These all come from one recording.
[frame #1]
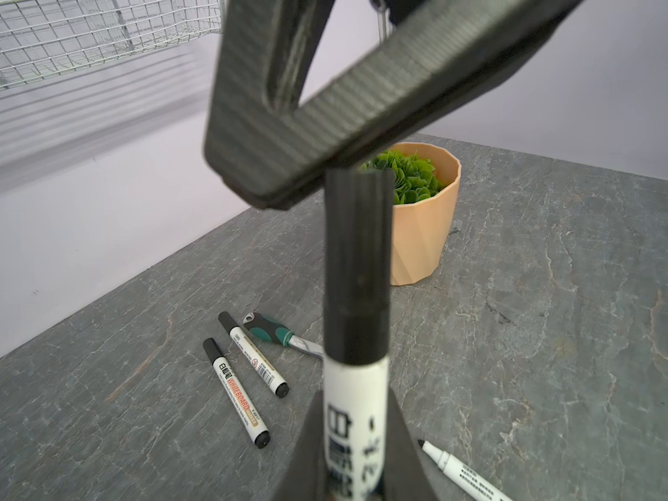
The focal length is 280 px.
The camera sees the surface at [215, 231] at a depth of 0.526m.
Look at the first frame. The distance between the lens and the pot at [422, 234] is 0.283m.
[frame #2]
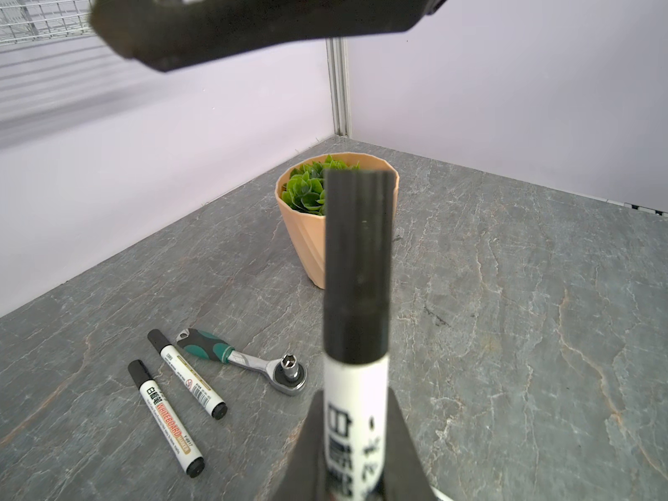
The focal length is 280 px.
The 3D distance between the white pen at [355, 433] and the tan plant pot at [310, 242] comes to 0.243m.
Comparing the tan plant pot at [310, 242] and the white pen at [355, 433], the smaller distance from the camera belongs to the white pen.
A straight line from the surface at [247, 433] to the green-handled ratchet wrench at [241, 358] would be 0.066m long.
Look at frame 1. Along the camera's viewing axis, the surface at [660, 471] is 0.187m out.
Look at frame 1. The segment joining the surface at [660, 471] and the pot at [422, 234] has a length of 0.230m.
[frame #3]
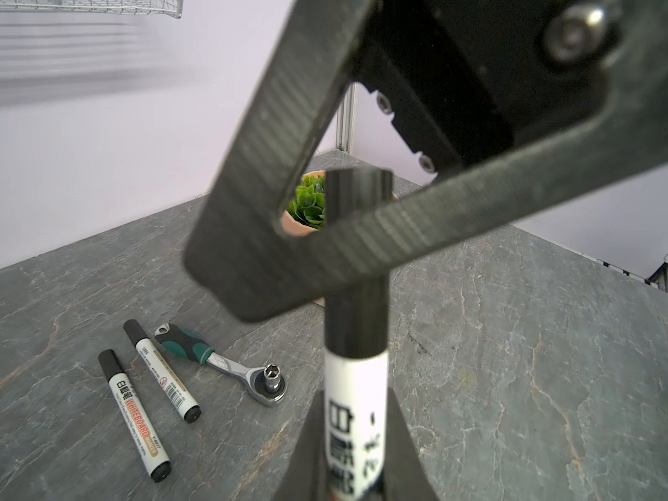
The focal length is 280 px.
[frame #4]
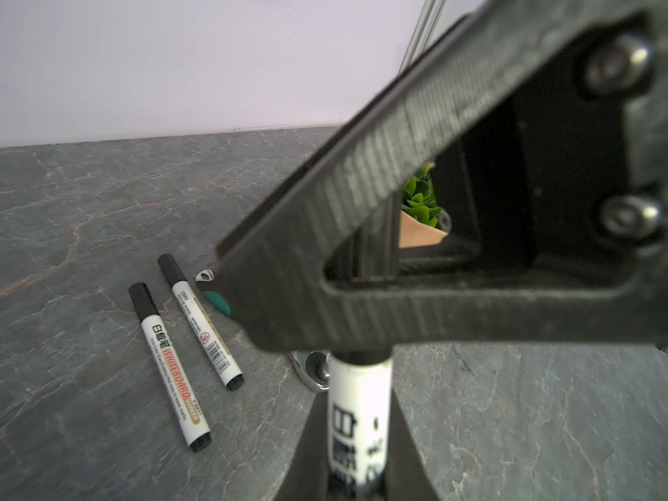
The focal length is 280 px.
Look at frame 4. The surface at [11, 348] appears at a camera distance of 0.207m.
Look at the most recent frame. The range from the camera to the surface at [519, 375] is 0.312m.
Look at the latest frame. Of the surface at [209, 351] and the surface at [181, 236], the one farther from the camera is the surface at [181, 236].
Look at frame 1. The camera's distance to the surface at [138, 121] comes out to 0.435m.
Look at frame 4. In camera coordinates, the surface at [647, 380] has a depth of 0.366m.
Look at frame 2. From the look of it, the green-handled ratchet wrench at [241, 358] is 0.295m from the camera.
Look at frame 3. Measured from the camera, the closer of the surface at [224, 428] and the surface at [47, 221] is the surface at [224, 428].
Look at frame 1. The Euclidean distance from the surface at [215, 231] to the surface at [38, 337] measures 0.271m.
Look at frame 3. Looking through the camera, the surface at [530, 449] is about 0.250m away.
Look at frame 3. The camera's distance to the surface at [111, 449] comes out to 0.242m.
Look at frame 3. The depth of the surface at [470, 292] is 0.389m.
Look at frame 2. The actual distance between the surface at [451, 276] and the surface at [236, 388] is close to 0.275m.
